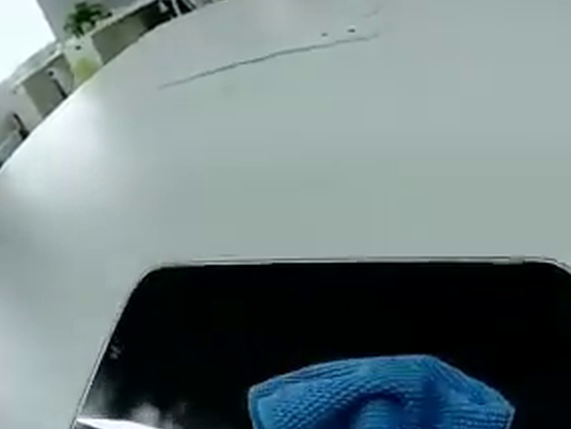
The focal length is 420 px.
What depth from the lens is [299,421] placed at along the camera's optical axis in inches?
4.10

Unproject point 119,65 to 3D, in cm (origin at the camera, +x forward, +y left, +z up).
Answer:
(87.4, 38.7, 35.3)

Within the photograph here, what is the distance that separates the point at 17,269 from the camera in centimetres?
34.3

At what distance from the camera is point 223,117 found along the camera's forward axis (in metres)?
0.38

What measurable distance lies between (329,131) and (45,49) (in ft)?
18.04

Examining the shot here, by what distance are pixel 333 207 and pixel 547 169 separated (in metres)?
0.12

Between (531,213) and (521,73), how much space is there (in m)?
0.17

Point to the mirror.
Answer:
(353,349)

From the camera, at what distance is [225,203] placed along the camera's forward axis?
0.27 meters

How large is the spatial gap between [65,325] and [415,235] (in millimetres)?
228

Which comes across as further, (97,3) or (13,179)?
(97,3)

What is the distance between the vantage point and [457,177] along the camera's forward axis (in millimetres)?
214

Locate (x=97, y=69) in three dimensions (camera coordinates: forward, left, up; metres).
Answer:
(3.671, 1.864, 1.477)

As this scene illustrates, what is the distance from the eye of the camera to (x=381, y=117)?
28.6 centimetres

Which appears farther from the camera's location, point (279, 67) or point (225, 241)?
point (279, 67)

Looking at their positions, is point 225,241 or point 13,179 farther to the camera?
point 13,179

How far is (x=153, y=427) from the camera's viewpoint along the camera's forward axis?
0.16 meters

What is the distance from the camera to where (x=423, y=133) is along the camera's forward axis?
257mm
